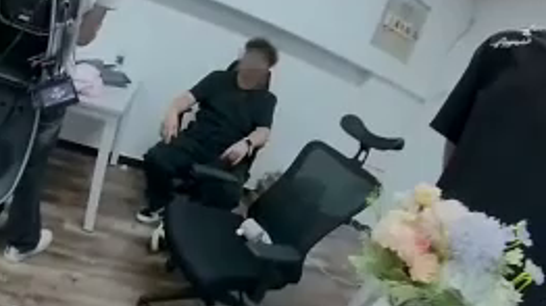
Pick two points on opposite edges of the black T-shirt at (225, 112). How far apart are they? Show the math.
Real size ~ 45.1 cm
Edges: (194, 96), (255, 128)
Size in the image = sqrt((255 - 194)**2 + (128 - 96)**2) = 69 px
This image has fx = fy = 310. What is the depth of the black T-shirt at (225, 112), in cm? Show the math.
Distance from the camera = focal length * real size / size in the image = 310 * 45.1 / 69 = 202.6 cm
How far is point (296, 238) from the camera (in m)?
1.366
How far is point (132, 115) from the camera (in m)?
2.376
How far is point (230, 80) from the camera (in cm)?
203.5
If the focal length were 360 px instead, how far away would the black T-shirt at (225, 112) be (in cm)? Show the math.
Distance from the camera = focal length * real size / size in the image = 360 * 45.1 / 69 = 235.3 cm
